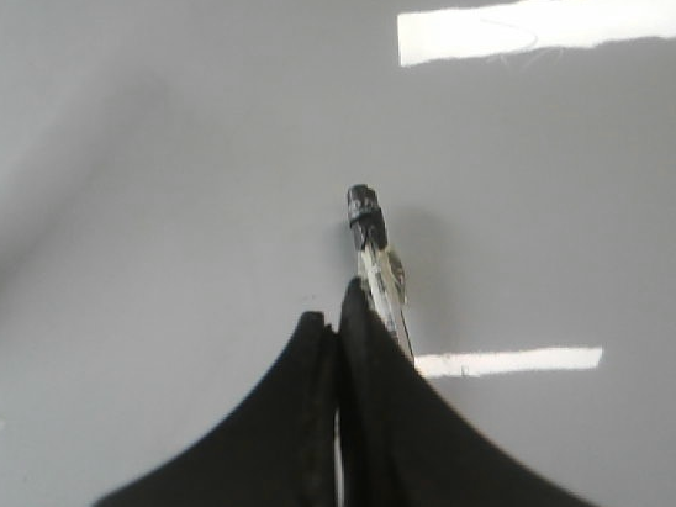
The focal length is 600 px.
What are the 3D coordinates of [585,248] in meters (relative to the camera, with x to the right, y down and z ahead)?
(0.159, -0.003, 0.391)

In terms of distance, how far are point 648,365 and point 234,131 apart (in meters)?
0.308

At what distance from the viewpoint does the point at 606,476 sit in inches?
13.96

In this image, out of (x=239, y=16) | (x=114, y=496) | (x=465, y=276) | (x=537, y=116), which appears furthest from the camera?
(x=239, y=16)

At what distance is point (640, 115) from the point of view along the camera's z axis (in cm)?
41.6

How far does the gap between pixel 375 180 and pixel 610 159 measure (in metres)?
0.159

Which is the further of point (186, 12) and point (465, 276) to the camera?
point (186, 12)

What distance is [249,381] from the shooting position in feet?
1.246

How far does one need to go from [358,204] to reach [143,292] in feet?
0.497

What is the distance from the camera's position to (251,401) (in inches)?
3.25

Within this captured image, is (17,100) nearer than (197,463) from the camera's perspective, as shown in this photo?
No

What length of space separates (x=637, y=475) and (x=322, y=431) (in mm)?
341

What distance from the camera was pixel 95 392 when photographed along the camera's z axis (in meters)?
0.381

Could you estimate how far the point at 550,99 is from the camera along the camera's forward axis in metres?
0.422

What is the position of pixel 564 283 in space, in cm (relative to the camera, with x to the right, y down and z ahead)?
(14.3, 1.9, 38.6)

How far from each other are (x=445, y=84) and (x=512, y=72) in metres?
0.049

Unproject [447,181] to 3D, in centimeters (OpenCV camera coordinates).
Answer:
(7.5, -4.9, 41.0)

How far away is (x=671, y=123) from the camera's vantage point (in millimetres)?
413

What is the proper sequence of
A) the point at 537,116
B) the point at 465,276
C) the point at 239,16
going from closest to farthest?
the point at 465,276
the point at 537,116
the point at 239,16

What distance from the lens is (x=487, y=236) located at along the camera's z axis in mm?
397

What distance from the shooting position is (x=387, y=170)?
41.4 centimetres

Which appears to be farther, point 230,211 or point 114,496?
point 230,211

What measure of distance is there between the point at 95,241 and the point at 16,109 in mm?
126
